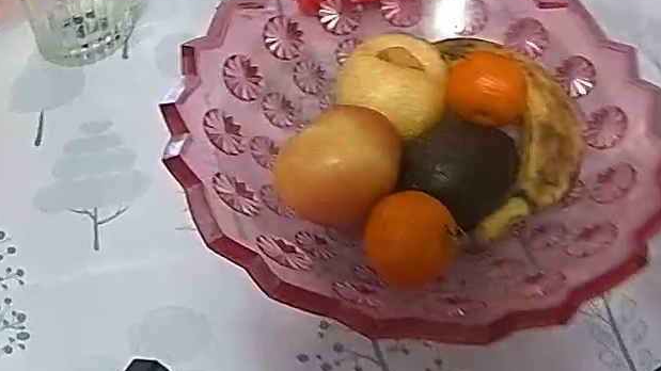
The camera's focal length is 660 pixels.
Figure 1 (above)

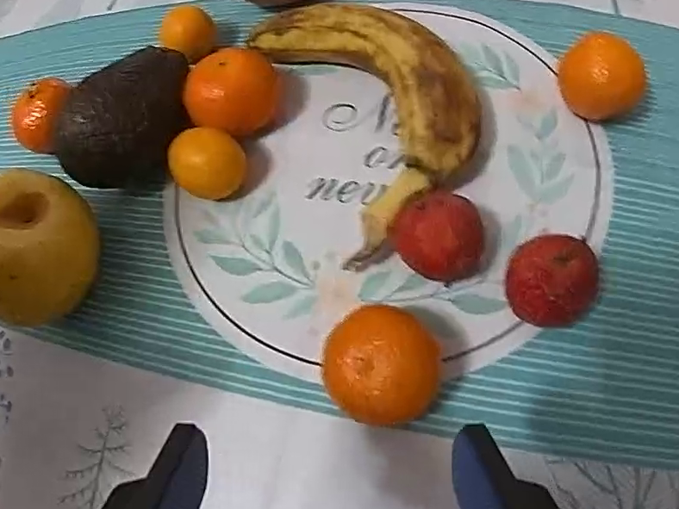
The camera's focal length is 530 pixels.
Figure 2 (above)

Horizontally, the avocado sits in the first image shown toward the right.
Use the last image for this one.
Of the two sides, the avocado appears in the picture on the left.
